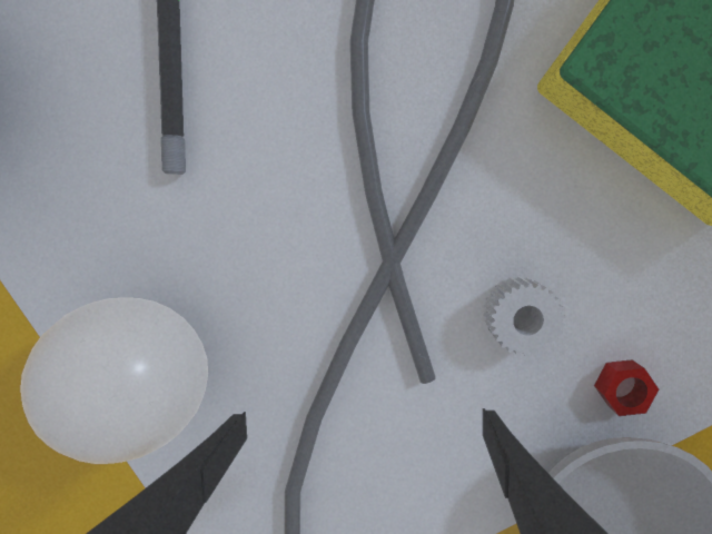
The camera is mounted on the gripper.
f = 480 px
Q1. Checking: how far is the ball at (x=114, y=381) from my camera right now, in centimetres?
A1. 14.9 centimetres

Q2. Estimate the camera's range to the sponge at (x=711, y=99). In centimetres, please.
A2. 14.5 centimetres

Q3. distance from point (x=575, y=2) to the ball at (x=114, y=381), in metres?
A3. 0.204 metres

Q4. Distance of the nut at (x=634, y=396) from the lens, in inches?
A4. 7.4 inches

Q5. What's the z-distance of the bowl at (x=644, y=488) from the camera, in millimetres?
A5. 194 millimetres

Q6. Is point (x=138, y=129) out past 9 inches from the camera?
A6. no

